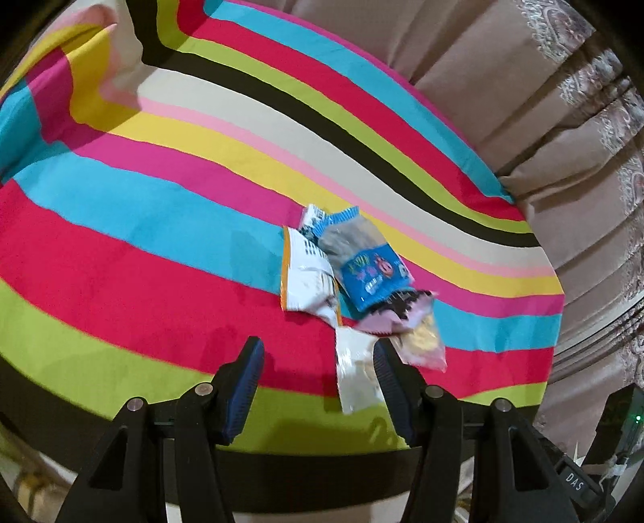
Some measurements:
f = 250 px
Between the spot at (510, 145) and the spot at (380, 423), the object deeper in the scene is the spot at (510, 145).
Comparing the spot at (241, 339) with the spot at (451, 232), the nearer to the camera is the spot at (241, 339).
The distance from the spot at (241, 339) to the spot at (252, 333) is 9 mm.
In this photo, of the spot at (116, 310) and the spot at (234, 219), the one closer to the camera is the spot at (116, 310).
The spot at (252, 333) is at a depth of 152 mm.
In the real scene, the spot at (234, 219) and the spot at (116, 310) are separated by 112 mm, point to point.
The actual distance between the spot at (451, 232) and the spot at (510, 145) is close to 268 mm.
